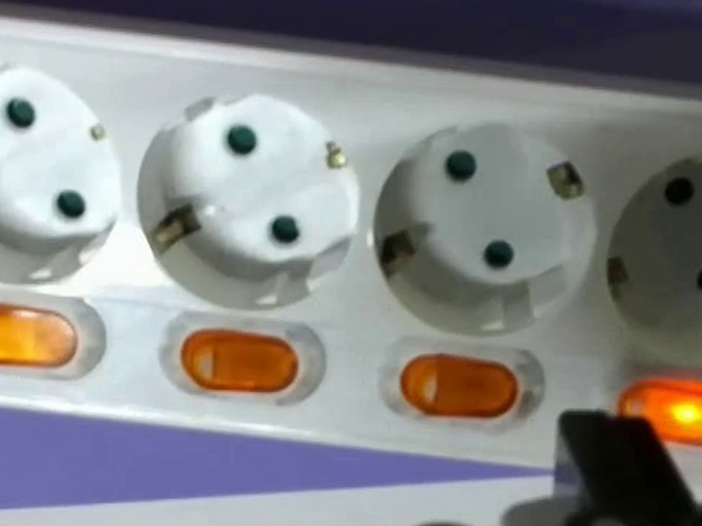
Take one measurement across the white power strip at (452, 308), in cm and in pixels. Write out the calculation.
True size ≈ 7.2 cm
Edge pixels: (435, 454), (480, 76)
Size in the image = √((480 - 435)² + (454 - 76)²) = 381 px
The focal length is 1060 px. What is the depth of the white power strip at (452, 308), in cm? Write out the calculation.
Distance = focal length · true size / size in the image = 1060 · 7.2 / 381 = 20.0 cm
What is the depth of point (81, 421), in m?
0.245
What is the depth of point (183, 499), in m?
0.252
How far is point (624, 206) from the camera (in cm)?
18.6
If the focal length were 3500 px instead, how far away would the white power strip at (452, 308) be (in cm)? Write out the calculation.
Distance = focal length · true size / size in the image = 3500 · 7.2 / 381 = 66.1 cm
